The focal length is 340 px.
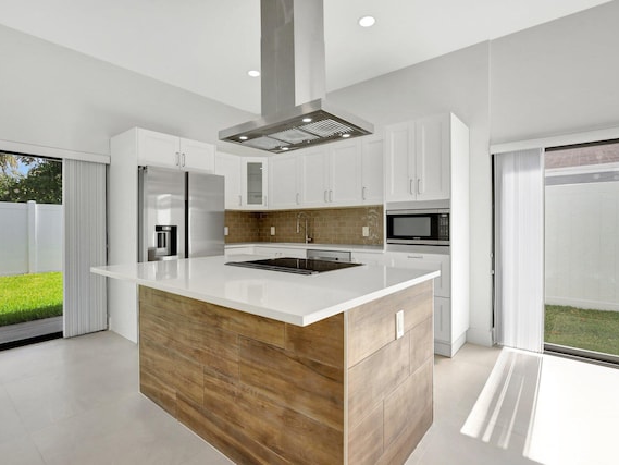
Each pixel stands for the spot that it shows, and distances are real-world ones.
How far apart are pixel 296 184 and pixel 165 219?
1.78 meters

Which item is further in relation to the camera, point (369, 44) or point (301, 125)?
point (369, 44)

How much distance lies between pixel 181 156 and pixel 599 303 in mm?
4445

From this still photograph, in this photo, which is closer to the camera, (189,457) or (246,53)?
(189,457)

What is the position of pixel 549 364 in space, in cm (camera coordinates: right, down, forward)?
(209, 115, 299)

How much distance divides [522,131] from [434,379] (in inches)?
96.8

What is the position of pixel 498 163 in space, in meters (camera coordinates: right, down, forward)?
(1.89, -0.69, 3.44)

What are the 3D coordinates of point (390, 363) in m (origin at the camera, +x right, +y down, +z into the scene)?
(0.38, 0.62, 1.62)

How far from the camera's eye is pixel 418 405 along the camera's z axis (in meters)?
1.90

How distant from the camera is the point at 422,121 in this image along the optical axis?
330 centimetres

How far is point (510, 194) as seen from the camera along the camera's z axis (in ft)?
11.0

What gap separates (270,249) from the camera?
15.7 feet

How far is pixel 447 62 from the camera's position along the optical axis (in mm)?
3693

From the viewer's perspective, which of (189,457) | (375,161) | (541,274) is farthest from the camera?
(375,161)

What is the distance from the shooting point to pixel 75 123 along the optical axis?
3.56 metres

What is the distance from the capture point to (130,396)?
7.79 feet

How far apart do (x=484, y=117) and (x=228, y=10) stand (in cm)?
265

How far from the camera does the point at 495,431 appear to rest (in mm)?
2030

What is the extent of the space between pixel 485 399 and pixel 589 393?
771 millimetres

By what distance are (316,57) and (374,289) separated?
1670 millimetres

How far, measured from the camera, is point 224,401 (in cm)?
178

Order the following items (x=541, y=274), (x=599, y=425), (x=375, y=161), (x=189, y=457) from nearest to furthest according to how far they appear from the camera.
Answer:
1. (x=189, y=457)
2. (x=599, y=425)
3. (x=541, y=274)
4. (x=375, y=161)
